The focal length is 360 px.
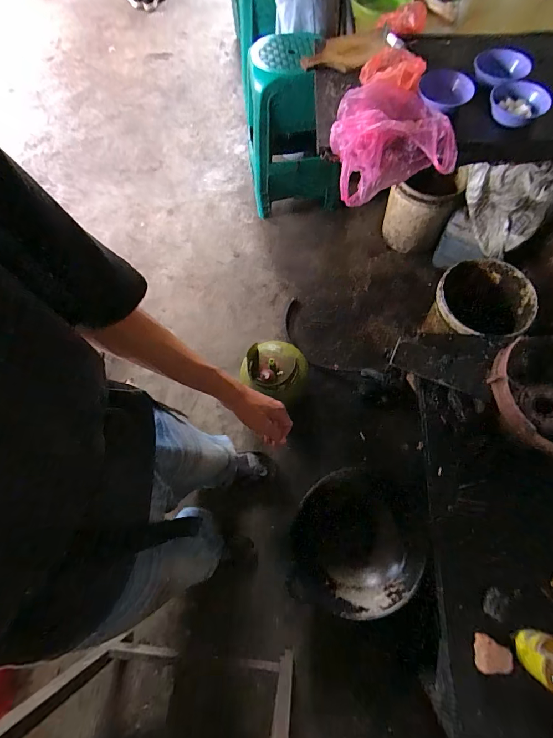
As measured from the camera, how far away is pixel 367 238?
1.745 meters

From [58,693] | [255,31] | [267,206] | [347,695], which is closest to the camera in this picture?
[58,693]

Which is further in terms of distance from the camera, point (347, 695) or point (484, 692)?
point (347, 695)

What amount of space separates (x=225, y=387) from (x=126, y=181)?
76.91 inches

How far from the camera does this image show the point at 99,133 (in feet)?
7.146

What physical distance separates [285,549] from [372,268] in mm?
1290

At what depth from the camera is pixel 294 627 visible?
1204mm

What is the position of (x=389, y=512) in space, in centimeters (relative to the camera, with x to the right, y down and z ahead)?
(39.6, 49.4, 127.7)

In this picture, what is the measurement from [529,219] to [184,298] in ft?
4.703

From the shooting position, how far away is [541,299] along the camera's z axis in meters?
1.447

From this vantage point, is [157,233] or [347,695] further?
[157,233]

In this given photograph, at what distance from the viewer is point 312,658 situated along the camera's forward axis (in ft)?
3.770

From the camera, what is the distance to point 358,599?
1.160m

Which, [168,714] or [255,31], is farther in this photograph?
[255,31]

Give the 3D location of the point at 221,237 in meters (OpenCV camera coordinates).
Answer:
(-0.280, -0.685, 1.844)

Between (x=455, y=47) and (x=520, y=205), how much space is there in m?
0.548

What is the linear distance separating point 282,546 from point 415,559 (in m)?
0.458

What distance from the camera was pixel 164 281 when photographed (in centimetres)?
174.7

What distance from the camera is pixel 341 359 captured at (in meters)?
1.542

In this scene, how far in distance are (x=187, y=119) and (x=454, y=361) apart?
222.8cm

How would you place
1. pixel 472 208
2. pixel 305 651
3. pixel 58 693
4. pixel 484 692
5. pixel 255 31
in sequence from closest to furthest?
pixel 58 693, pixel 484 692, pixel 305 651, pixel 472 208, pixel 255 31

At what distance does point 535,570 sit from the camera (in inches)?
39.86

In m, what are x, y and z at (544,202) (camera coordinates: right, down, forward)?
(0.904, -0.562, 1.164)
